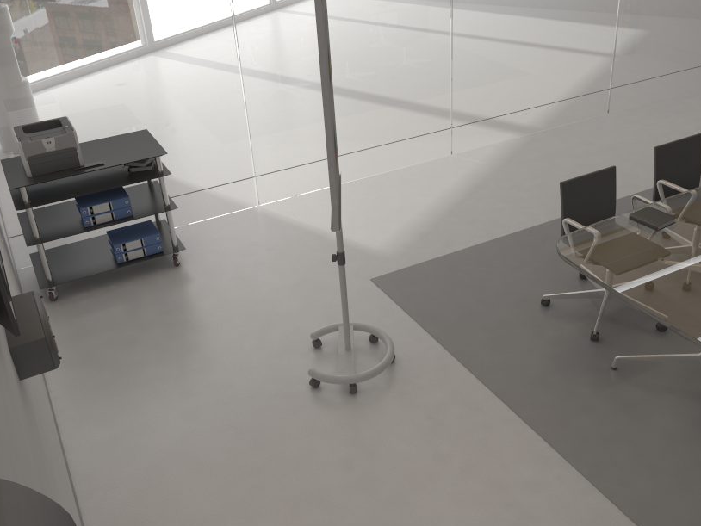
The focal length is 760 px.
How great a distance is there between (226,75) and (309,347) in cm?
230

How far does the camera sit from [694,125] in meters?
7.21

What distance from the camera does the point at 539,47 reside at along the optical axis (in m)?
6.87

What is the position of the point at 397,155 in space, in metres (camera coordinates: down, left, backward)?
(-0.94, -0.41, -6.66)

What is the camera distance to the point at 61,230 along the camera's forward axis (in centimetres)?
504

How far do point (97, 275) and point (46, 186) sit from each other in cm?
73

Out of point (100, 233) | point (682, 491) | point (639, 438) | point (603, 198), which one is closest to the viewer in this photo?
point (682, 491)

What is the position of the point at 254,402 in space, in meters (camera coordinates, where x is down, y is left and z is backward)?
(0.75, 0.51, -4.12)

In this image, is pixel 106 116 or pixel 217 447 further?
pixel 106 116

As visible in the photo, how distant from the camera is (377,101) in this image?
6334 mm

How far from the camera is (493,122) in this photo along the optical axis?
6992 millimetres

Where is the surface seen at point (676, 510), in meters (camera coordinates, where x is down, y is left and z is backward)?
(1.07, -1.42, -3.31)

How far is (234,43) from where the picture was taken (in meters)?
5.58

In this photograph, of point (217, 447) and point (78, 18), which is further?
point (78, 18)

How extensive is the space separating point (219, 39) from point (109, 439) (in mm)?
2981

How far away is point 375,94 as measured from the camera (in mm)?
6293

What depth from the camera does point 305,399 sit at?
411 cm

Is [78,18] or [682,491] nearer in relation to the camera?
[682,491]

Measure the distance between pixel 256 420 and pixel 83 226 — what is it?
77.6 inches

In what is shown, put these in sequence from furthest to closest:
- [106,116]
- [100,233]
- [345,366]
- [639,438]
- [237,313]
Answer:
1. [100,233]
2. [106,116]
3. [237,313]
4. [345,366]
5. [639,438]

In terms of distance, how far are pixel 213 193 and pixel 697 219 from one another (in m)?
3.53

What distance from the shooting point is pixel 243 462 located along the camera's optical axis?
373cm

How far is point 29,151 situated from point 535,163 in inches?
160
